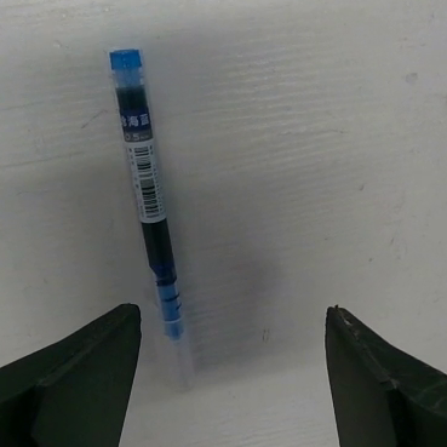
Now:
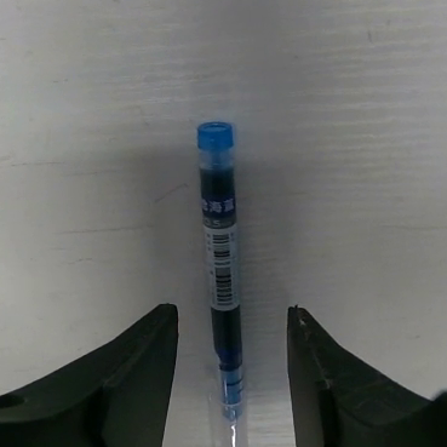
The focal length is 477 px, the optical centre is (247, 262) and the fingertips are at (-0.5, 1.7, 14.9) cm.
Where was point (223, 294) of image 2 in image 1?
[150, 206]
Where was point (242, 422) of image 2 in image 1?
[186, 341]
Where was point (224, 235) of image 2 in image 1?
[144, 148]
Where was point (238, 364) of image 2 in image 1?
[172, 278]
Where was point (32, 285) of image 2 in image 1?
out of view
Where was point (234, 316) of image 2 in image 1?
[162, 228]
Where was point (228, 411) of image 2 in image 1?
[167, 328]
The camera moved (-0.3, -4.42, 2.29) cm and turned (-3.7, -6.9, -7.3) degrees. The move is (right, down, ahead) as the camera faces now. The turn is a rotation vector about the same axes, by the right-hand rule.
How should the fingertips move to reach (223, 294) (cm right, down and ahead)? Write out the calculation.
In image 1: (150, 206)
Lens distortion: small
Corrected for the turn = (150, 206) rotated by (3.7, 6.9, 7.3) degrees = (218, 167)
Shift in y = 167 - 294 = -127 px
Pixels from centre = 167 - 262 = -95 px
Depth = (focal length * move down - pixels from centre * move ahead) / shift = (477 * (-4.42) - (-95) * 2.29) / (-127) = (-2108.34 - (-217.55)) / (-127) = -1890.79 / (-127) = 14.9 cm
Right of the camera = (x - centre x) * depth / focal length = (223 - 247) * 14.9 / 477 = -0.7 cm
Down from the camera = (y - centre y) * depth / focal length = (294 - 262) * 14.9 / 477 = 1.0 cm
From the fingertips = (right, down, depth) - fingertips = (-0.7, 1.0, 14.9) - (-0.5, 1.7, 14.9) = (-0.2, -0.7, 0.0) cm
Is that point where the fingertips would close? yes
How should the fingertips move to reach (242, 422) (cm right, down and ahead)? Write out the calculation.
In image 1: (186, 341)
Lens distortion: small
Corrected for the turn = (186, 341) rotated by (3.7, 6.9, 7.3) degrees = (236, 305)
Shift in y = 305 - 422 = -117 px
Pixels from centre = 305 - 262 = 43 px
Depth = (focal length * move down - pixels from centre * move ahead) / shift = (477 * (-4.42) - 43 * 2.29) / (-117) = (-2108.34 - 98.47) / (-117) = -2206.81 / (-117) = 18.9 cm
Right of the camera = (x - centre x) * depth / focal length = (242 - 247) * 18.9 / 477 = -0.2 cm
Down from the camera = (y - centre y) * depth / focal length = (422 - 262) * 18.9 / 477 = 6.3 cm
From the fingertips = (right, down, depth) - fingertips = (-0.2, 6.3, 18.9) - (-0.5, 1.7, 14.9) = (0.3, 4.6, 4.0) cm
Is that point where the fingertips would close? no
